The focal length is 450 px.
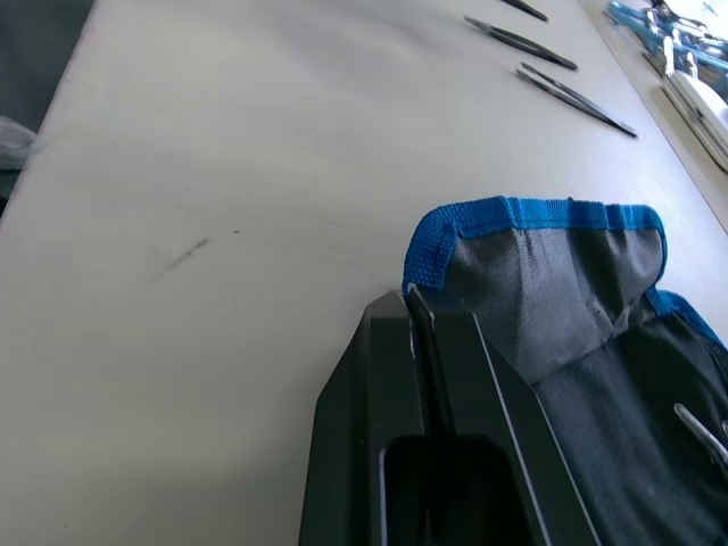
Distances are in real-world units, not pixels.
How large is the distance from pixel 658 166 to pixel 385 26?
218 millimetres

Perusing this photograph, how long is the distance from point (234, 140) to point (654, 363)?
0.562 ft

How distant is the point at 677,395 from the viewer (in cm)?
16.0

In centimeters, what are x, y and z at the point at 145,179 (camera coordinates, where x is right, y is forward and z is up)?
(-6.2, 12.9, 2.7)

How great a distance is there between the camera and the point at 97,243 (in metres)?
0.112

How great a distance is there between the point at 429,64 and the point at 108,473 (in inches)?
9.65

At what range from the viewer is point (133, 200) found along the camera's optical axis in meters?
0.123

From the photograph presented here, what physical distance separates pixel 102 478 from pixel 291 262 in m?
0.069

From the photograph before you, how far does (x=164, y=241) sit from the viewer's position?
0.119 meters

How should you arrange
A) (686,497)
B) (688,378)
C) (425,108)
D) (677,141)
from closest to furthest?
1. (686,497)
2. (688,378)
3. (425,108)
4. (677,141)

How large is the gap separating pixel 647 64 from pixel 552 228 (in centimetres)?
47.7

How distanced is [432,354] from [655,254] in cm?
14.8

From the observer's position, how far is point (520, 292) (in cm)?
11.9

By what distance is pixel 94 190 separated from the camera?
120mm

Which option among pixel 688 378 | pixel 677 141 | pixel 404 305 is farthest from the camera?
pixel 677 141

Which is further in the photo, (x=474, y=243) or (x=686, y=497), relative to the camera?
(x=686, y=497)

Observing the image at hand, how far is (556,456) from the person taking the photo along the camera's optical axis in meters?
0.059

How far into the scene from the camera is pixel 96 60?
148mm

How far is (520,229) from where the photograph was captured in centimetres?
12.2

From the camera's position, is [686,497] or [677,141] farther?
[677,141]

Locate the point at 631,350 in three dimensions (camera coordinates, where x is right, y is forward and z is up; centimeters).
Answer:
(9.9, 16.2, -2.9)

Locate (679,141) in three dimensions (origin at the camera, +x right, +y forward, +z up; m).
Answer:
(0.268, 0.372, 0.110)

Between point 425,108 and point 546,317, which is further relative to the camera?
point 425,108
